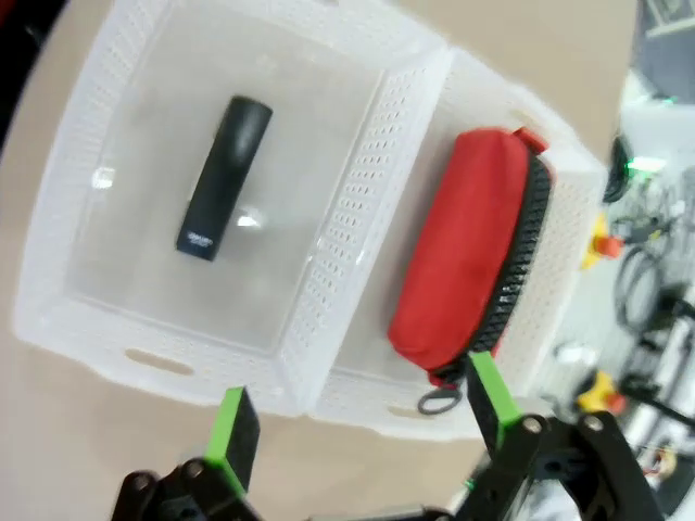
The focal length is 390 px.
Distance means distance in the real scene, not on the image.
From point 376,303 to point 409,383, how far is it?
0.097m

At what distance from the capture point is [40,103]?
0.217 m

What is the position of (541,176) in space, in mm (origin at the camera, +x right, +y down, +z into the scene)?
(143, -66, 264)

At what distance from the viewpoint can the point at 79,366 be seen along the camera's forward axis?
0.883 ft

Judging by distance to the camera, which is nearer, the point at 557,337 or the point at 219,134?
the point at 219,134

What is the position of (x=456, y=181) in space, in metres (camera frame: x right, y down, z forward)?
(0.089, -0.069, 0.311)

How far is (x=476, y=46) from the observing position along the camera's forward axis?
1.072 ft

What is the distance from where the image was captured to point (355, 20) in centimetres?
24.3

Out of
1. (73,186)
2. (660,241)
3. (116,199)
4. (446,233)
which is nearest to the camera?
(73,186)

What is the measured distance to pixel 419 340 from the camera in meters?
0.309

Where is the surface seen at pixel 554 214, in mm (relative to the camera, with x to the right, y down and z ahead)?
(214, -54, 371)

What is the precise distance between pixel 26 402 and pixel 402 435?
13.28 inches

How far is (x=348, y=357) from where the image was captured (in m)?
0.351

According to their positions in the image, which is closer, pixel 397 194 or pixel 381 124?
pixel 397 194

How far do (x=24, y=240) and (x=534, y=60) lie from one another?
1.677 ft

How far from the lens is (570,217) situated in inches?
13.86

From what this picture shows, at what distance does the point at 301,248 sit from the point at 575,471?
260 millimetres

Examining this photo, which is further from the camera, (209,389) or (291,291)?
(291,291)

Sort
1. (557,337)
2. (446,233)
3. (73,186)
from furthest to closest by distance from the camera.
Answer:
1. (557,337)
2. (446,233)
3. (73,186)

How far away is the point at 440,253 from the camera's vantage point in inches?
12.16

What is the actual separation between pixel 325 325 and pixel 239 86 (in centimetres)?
18.9

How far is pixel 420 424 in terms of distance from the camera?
0.313 metres

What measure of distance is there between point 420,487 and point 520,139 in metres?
0.405
